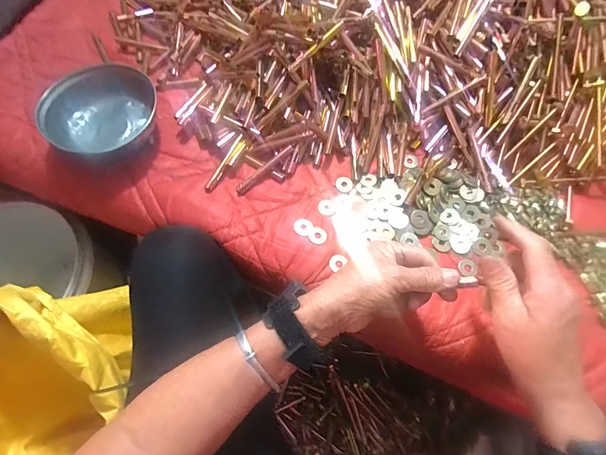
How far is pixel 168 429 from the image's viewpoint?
26.9 cm

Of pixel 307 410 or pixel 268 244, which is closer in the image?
pixel 268 244

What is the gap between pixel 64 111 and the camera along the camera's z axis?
1.476ft

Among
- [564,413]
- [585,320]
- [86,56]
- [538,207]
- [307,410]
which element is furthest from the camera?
[307,410]

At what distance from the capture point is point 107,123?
1.597ft

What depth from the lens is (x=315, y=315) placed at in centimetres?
29.6

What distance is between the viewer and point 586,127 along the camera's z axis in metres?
0.433

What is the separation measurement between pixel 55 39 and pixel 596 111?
0.795m

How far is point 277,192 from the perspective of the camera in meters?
0.442

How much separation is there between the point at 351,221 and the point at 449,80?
231mm

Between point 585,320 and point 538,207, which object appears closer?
point 585,320

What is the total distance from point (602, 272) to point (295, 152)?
1.288 ft

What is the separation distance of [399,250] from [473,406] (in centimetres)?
64.3

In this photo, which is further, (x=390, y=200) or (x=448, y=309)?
(x=390, y=200)

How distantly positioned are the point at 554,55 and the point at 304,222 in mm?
390

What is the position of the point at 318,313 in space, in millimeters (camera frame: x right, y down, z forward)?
(13, 74, 296)

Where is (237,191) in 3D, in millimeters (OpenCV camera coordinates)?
(-85, -46, 441)

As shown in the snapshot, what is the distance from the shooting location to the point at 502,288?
0.914 ft

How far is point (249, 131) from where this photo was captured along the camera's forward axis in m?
0.455

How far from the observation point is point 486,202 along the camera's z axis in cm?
42.9

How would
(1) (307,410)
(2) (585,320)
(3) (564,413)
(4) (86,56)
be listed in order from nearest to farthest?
1. (3) (564,413)
2. (2) (585,320)
3. (4) (86,56)
4. (1) (307,410)

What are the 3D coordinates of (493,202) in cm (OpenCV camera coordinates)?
(24.0, -3.1, 43.4)
